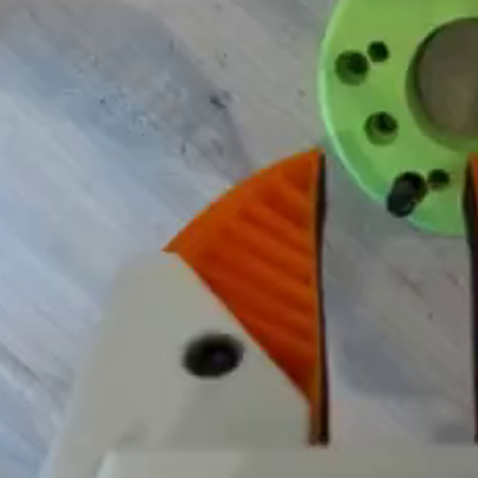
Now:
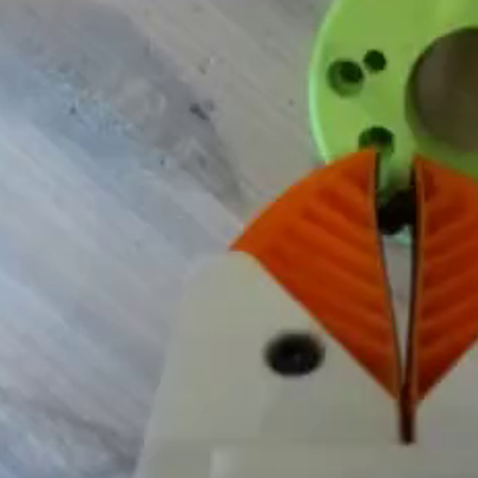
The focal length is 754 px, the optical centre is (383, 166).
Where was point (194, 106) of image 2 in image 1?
[213, 97]
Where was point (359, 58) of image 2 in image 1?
[364, 49]
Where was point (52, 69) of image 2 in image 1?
[85, 63]
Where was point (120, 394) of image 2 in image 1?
hidden
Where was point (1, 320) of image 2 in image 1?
[31, 301]
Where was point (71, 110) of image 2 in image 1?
[101, 101]
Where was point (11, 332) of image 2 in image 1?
[40, 313]
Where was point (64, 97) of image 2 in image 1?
[96, 90]
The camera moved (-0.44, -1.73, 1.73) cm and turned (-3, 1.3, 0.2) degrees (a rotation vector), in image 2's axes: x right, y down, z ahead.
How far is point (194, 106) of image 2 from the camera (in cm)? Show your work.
In image 1: (213, 97)
Lens distortion: small
Corrected for the turn = (213, 97) rotated by (3, -1.3, -0.2) degrees = (193, 57)
Shift in y = 57 − 106 = -49 px
Pixels from centre = 57 − 166 = -109 px
Depth = (focal length × move down − pixels from centre × move ahead) / shift = (754 × (-1.73) − (-109) × 1.73) / (-49) = (-1304.42 − (-188.57)) / (-49) = -1115.85 / (-49) = 22.8 cm
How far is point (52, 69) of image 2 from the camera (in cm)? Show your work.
In image 1: (85, 63)
Lens distortion: small
Corrected for the turn = (85, 63) rotated by (3, -1.3, -0.2) degrees = (62, 22)
Shift in y = 22 − 69 = -47 px
Pixels from centre = 22 − 166 = -144 px
Depth = (focal length × move down − pixels from centre × move ahead) / shift = (754 × (-1.73) − (-144) × 1.73) / (-47) = (-1304.42 − (-249.12)) / (-47) = -1055.3 / (-47) = 22.5 cm
